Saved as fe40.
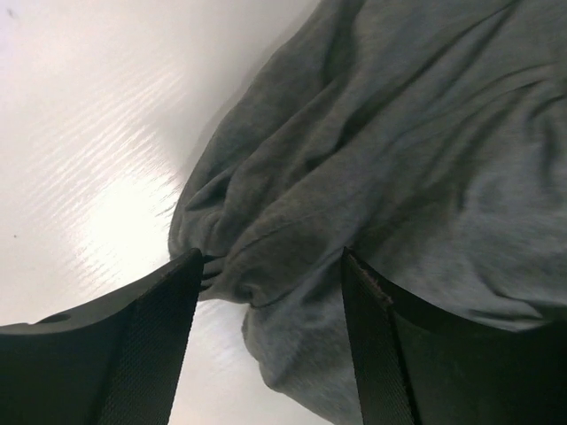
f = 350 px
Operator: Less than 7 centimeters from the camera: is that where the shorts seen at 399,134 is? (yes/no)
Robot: No
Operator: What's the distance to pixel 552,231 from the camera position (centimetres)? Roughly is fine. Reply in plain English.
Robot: It's 17 centimeters away.
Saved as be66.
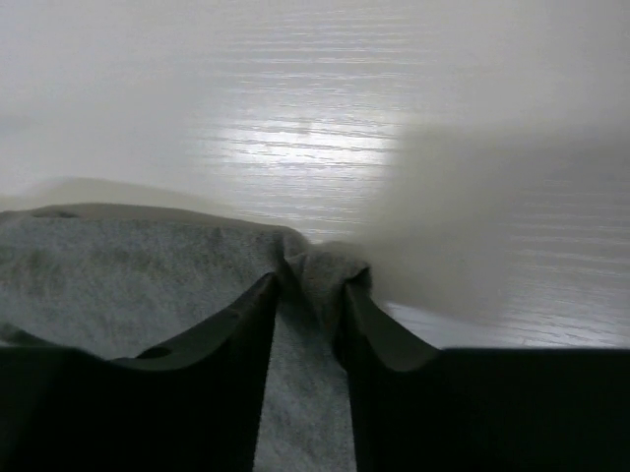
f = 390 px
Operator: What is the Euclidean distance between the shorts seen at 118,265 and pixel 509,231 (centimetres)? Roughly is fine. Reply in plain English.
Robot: They're about 17 centimeters apart.
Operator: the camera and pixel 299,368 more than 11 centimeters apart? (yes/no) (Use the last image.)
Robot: Yes
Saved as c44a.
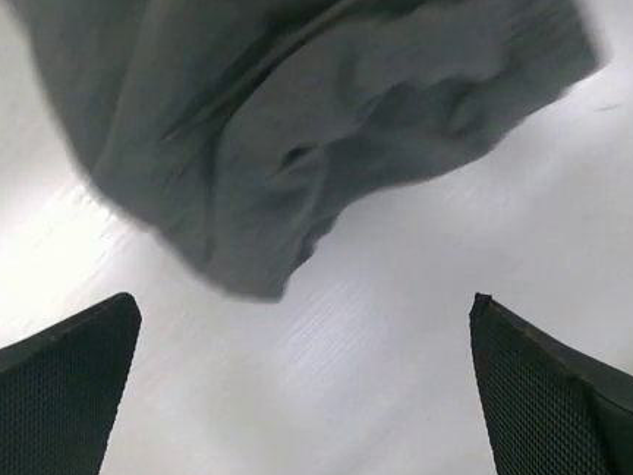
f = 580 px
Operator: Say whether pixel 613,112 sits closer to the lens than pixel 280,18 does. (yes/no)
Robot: No
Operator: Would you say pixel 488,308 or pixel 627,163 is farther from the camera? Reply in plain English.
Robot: The farther one is pixel 627,163.
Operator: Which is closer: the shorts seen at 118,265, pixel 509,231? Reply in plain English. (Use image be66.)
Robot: Going with pixel 509,231.
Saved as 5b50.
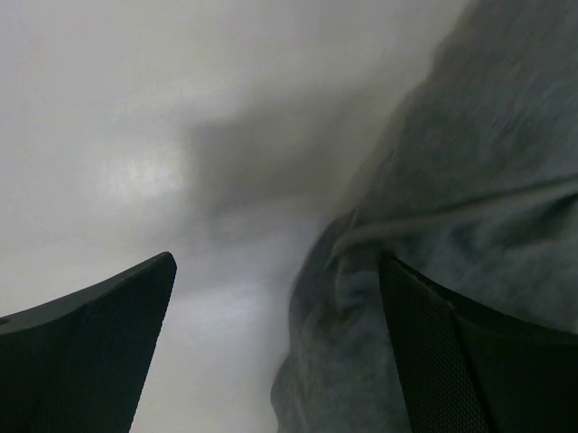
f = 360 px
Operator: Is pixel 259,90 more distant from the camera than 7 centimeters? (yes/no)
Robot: Yes
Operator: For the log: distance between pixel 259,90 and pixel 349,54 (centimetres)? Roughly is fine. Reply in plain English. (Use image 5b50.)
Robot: Best guess: 4 centimeters.
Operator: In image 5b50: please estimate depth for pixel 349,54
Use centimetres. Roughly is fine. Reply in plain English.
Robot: It's about 16 centimeters away.
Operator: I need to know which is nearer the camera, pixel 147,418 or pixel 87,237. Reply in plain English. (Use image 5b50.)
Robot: I'd say pixel 87,237.
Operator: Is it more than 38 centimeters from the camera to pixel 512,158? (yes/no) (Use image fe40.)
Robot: No
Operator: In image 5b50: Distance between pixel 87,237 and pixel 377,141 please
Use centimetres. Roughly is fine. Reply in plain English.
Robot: Around 15 centimeters, point to point.
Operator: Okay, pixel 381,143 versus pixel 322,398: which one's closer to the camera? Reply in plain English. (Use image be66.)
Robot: Pixel 381,143 sits closer.
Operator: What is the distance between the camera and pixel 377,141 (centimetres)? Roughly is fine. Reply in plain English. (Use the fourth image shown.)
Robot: Its depth is about 17 centimeters.
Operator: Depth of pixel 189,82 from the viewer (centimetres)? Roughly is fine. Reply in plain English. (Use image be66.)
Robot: It's roughly 15 centimeters from the lens.
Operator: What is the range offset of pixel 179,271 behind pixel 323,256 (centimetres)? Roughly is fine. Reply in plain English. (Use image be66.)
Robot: Roughly 2 centimeters.
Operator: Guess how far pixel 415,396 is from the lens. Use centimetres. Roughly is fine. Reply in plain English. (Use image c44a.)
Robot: Close to 39 centimeters.
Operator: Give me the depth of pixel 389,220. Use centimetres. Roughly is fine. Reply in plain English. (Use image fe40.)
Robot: That's 18 centimeters.
